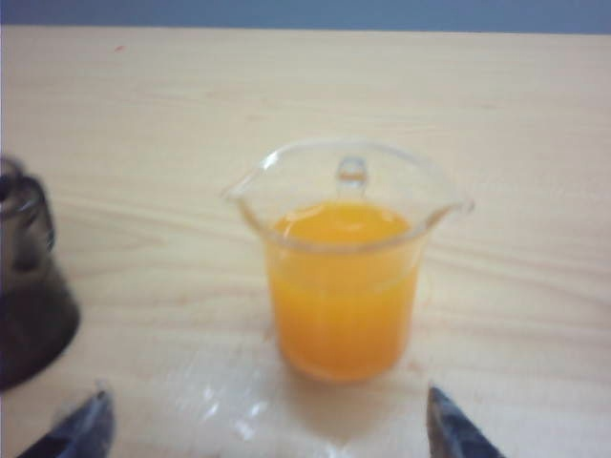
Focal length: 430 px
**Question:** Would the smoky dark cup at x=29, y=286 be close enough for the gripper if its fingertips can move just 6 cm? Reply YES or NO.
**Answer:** NO

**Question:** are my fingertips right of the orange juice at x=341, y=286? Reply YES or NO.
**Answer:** NO

